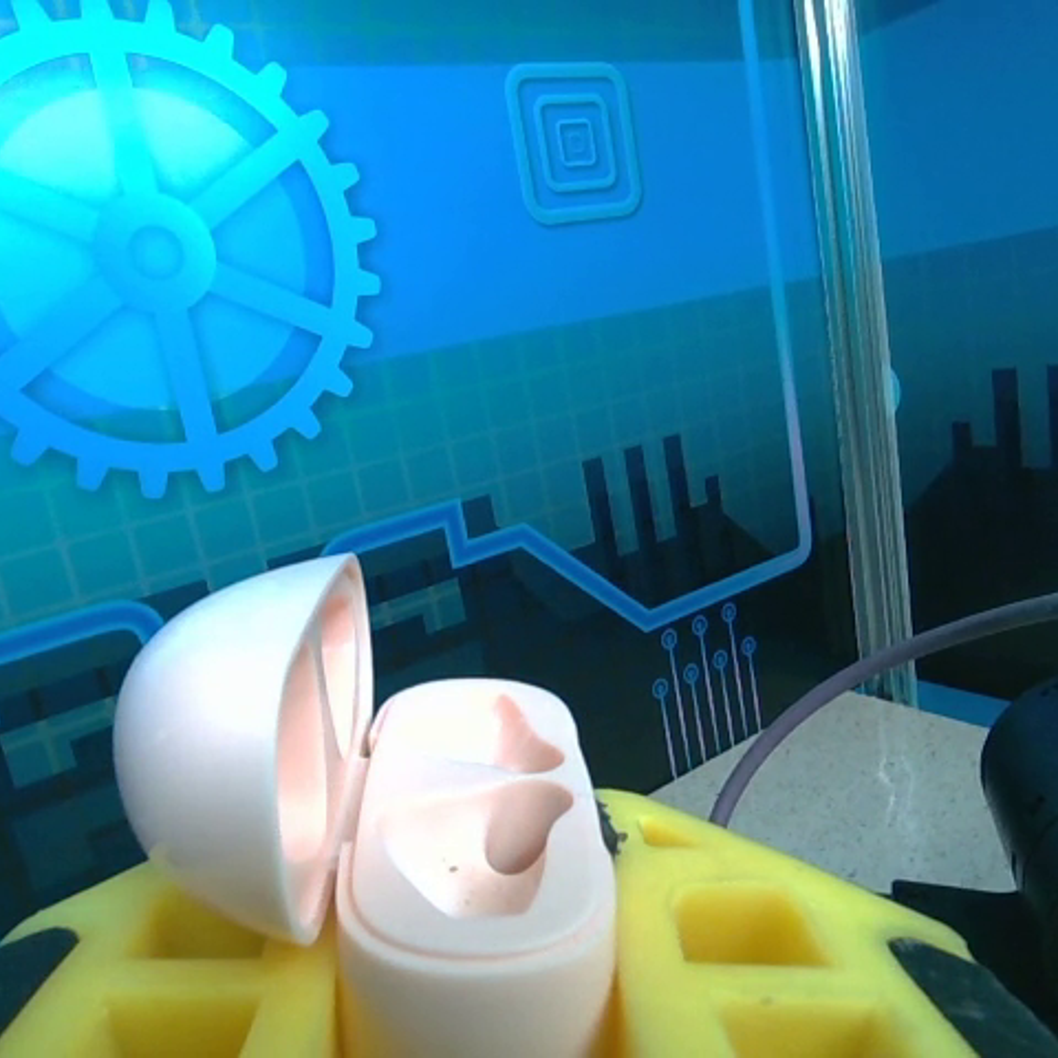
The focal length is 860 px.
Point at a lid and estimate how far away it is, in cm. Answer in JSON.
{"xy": [243, 706], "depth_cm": 5.8}
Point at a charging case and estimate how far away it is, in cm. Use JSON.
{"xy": [439, 821], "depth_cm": 6.8}
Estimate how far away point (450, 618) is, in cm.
63.1
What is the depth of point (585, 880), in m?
0.061
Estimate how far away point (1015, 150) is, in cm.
66.5
